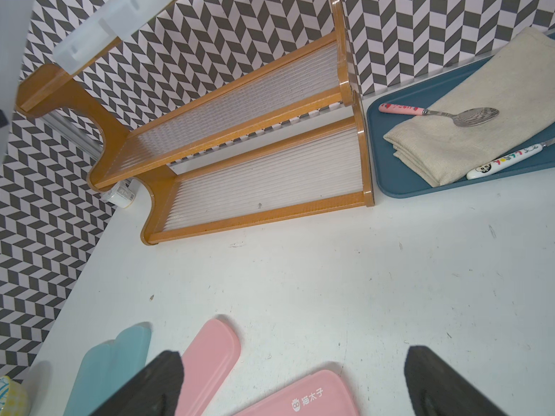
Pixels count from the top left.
<question>Could you tell me how far apart the surface at <431, 239> and the surface at <136, 392> really are (cm)? Format: JSON</question>
<answer>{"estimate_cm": 32.3}</answer>
<question>Work out whether the surface at <62, 253> or the surface at <303, 375> is the more distant one. Format: JSON</question>
<answer>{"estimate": "surface at <62, 253>"}</answer>
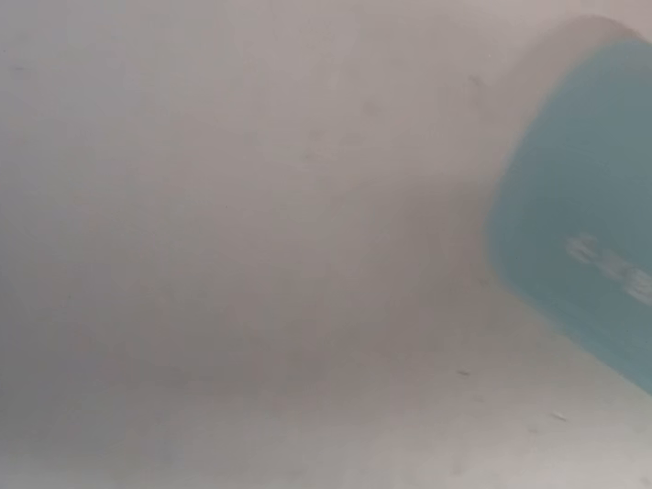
<question>Could you tell me how far apart the surface at <611, 25> and the surface at <134, 119> really are (cm)? Format: JSON</question>
<answer>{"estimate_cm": 13.5}</answer>
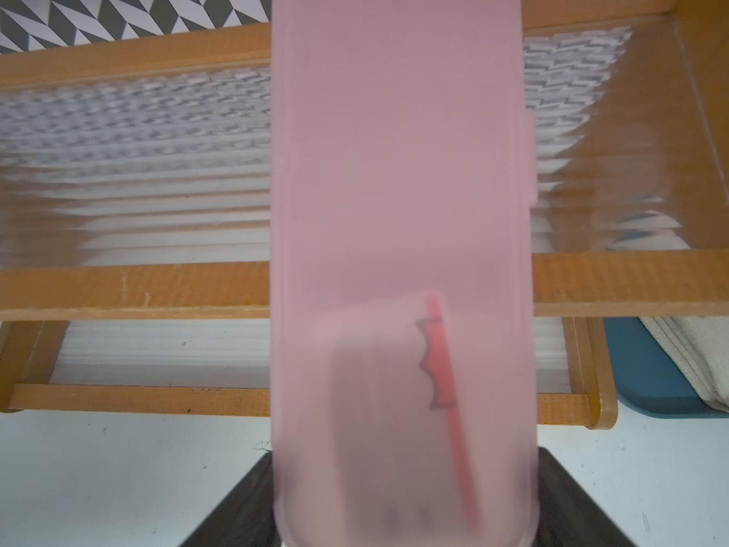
<question>Could you tell me how far apart the surface at <197, 435> and the surface at <577, 331> really are (cm)? Format: JSON</question>
<answer>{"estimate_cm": 30.8}</answer>
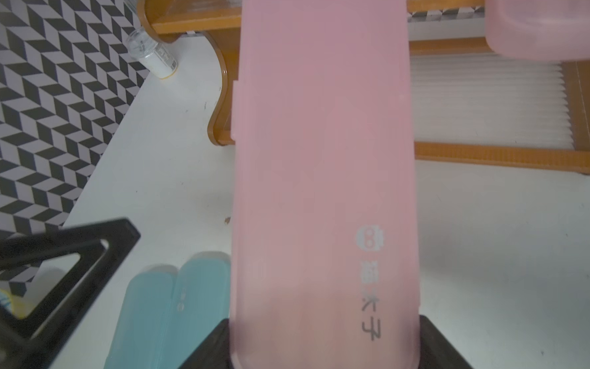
<question>Could you tell me how far apart the surface at <138, 311> and the surface at <325, 41> really are (cm)? Format: JSON</question>
<answer>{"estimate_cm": 37.5}</answer>
